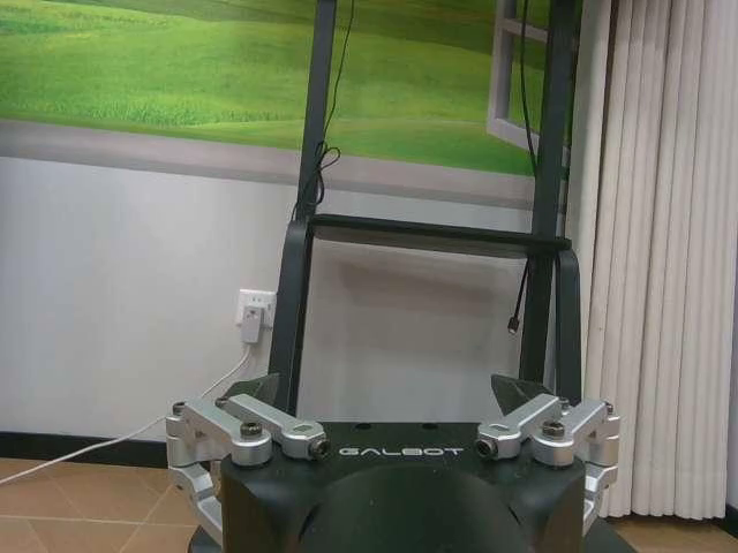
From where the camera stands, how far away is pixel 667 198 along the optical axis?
0.99 m

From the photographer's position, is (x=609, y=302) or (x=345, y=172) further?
(x=345, y=172)

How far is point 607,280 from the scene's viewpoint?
3.222 ft

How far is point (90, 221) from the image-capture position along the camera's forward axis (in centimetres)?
105.0

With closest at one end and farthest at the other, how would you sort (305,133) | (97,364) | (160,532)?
(160,532) < (305,133) < (97,364)

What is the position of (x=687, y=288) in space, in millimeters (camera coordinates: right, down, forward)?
(719, 19, 990)

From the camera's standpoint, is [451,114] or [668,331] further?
[451,114]

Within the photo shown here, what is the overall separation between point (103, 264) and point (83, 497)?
500 mm

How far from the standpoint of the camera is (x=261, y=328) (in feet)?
3.45

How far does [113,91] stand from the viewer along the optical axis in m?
1.05

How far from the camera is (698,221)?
3.257ft

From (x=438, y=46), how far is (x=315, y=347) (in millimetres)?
798

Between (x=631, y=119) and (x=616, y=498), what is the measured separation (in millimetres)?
832

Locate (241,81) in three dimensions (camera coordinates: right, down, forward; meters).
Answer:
(-0.290, -0.476, 1.073)

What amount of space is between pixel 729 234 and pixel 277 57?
3.655ft

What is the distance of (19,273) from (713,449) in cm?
161.8

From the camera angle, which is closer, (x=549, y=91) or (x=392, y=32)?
(x=549, y=91)

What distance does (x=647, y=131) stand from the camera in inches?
39.12

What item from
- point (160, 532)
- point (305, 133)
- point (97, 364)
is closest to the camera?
point (160, 532)

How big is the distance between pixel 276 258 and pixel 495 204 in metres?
0.55

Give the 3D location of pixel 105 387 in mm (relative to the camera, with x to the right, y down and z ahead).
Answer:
(-605, 253, 1055)

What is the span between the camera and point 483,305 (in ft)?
3.66

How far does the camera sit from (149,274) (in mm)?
1060
